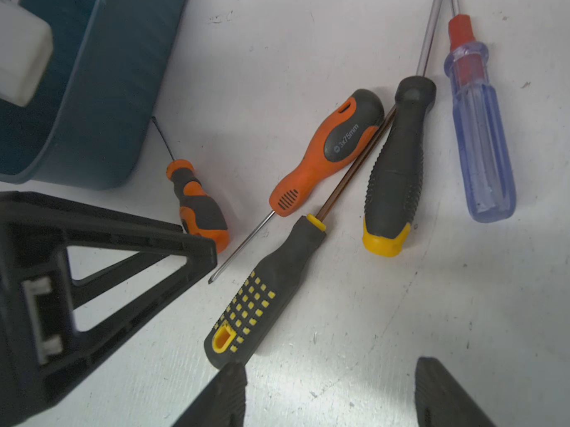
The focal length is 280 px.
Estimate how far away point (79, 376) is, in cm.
10.1
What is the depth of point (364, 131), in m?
0.151
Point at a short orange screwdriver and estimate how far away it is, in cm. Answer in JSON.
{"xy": [343, 135], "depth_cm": 15.0}
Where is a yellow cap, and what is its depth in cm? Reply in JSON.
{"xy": [382, 246], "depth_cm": 13.0}
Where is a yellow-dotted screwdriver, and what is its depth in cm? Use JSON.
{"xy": [254, 308], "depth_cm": 14.8}
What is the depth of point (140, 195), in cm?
24.2
